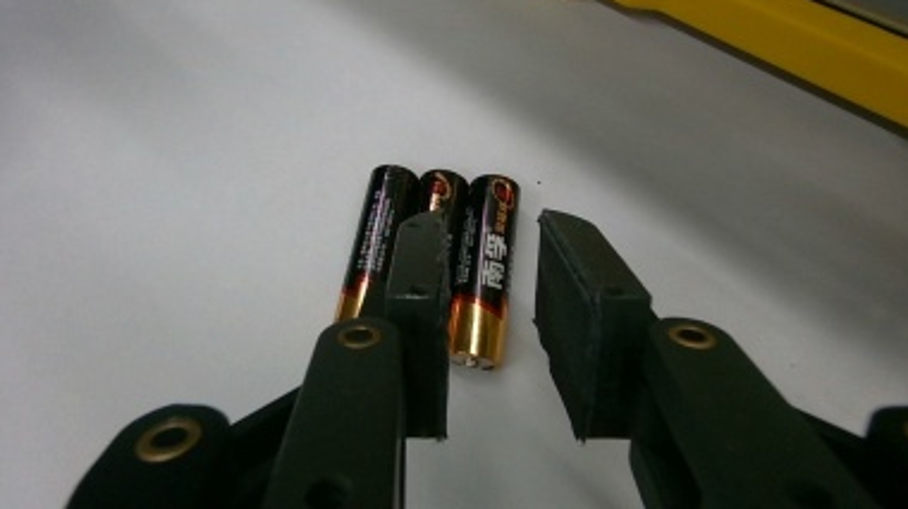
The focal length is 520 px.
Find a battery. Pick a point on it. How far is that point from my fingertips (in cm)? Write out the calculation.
Where the fingertips would meet: pixel (489, 252), depth ≈ 11.2 cm
Battery: pixel (479, 311), depth ≈ 12.3 cm
Forward = object depth - fingertip depth = 12.3 - 11.2 = 1.1 cm
Right of the fingertips ≈ -0.2 cm
Down from the fingertips ≈ 1.5 cm
Straight-line distance = √(forward² + right² + down²) = √(1.1² + (-0.2)² + 1.5²) = 1.9 cm
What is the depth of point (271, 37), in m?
0.190
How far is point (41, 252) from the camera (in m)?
0.157
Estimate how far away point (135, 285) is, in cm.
14.8
